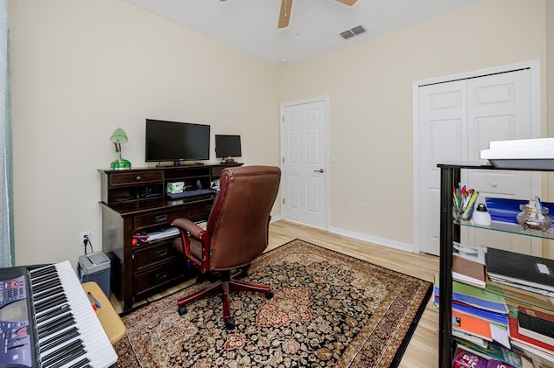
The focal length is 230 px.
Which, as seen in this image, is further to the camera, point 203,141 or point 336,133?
point 336,133

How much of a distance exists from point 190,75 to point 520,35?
3.53 metres

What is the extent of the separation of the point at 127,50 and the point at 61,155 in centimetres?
124

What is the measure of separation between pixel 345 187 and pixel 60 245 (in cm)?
336

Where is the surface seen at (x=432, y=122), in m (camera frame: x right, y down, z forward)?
(1.85, -0.73, 2.79)

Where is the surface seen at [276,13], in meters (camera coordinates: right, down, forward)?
(-0.01, -1.91, 2.63)

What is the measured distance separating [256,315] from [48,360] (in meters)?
1.46

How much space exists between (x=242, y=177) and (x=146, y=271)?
4.11ft

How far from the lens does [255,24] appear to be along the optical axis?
286 cm

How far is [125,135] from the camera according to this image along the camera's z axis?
228 cm

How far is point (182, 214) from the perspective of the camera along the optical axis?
2.17 m

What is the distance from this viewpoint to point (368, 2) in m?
2.45

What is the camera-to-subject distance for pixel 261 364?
1356 mm

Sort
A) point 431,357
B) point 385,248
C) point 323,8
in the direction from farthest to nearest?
point 385,248 > point 323,8 > point 431,357

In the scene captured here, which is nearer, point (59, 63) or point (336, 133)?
point (59, 63)

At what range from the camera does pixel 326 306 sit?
1873 mm

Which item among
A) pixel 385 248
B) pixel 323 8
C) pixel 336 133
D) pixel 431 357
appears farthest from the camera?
pixel 336 133

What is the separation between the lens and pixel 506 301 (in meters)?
1.23

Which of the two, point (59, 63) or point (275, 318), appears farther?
point (59, 63)

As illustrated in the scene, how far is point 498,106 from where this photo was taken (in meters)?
2.41

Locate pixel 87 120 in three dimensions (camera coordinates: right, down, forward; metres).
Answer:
(-1.79, -0.60, 2.21)

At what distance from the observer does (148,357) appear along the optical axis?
1414 millimetres

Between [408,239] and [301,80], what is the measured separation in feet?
9.67
